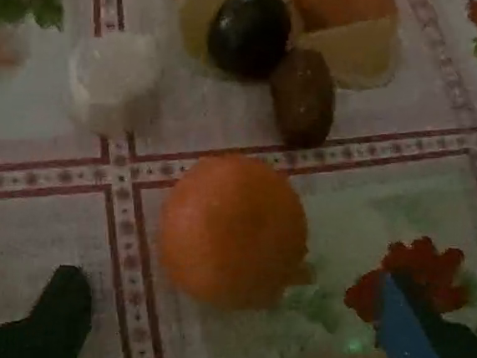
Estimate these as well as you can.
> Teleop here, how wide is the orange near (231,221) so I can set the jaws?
3.3 centimeters wide.
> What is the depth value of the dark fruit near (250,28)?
Somewhere near 14.5 centimeters.
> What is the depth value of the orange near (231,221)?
10.8 centimeters from the camera.
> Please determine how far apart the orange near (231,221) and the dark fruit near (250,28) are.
Around 6.2 centimeters.
